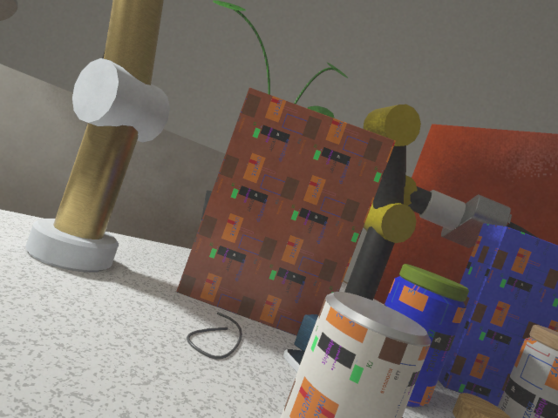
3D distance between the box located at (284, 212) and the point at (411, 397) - 0.245 m.
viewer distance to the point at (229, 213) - 0.491 m.
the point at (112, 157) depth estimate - 0.454 m.
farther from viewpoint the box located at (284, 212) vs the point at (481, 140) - The point at (481, 140).
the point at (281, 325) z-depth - 0.496 m.
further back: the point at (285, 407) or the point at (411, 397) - The point at (411, 397).
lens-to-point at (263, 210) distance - 0.490 m.
